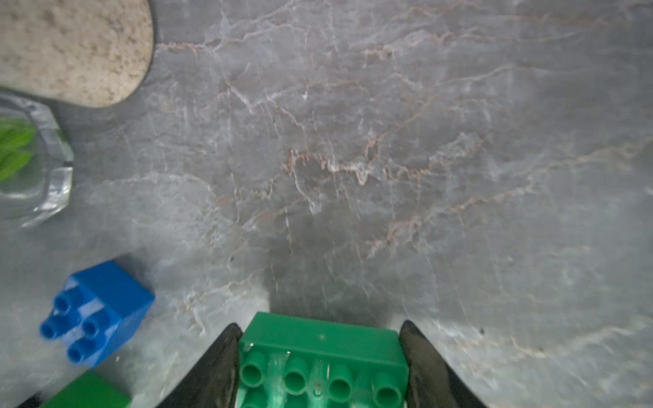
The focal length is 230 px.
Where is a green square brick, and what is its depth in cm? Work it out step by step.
Location: (309, 363)
Endpoints: (239, 360), (405, 360)
Apparent span = 405 - 239 = 166 px
True span ≈ 6.0 cm
Distance = focal length × true span / apparent span = 230 × 6.0 / 166 = 8.3 cm
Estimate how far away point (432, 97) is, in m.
0.095
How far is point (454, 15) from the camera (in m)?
0.090
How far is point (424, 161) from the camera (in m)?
0.098
